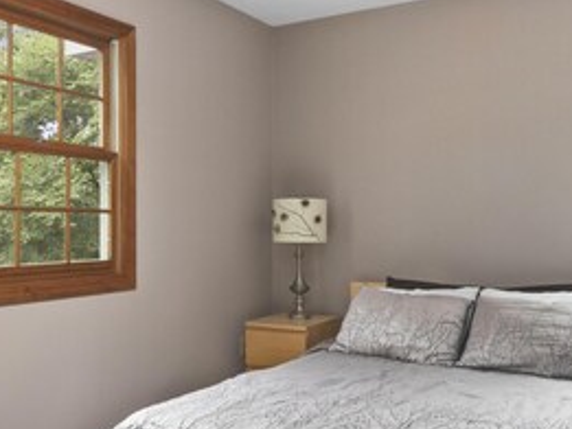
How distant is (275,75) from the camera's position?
4.73 m

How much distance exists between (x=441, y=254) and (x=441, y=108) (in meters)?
0.91

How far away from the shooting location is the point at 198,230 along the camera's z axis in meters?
3.96

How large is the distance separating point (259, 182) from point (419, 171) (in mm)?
1108

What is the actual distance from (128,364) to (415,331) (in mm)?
1526

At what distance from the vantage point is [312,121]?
454cm

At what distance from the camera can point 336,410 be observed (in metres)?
2.24

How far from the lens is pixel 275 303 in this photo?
4.65 m

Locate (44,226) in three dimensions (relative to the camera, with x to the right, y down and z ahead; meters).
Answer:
(-1.15, 0.06, 3.13)

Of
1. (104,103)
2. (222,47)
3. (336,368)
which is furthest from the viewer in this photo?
(222,47)

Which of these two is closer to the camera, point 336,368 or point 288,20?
point 336,368

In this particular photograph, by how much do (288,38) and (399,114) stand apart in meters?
1.05

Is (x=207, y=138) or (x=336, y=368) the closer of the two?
(x=336, y=368)

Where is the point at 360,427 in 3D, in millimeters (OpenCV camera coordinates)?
(240, 689, 2053)

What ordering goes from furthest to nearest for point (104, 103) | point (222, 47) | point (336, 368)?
point (222, 47) > point (104, 103) > point (336, 368)

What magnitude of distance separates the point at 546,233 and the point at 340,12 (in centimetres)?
196

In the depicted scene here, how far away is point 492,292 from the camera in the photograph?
3.32 m

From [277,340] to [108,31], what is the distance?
6.40ft

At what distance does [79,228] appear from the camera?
3.32 meters

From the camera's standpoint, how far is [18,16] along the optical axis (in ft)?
9.88

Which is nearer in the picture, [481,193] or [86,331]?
[86,331]

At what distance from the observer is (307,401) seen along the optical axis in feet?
7.69

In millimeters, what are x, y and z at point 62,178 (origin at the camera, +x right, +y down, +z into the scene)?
(-1096, -171, 3225)
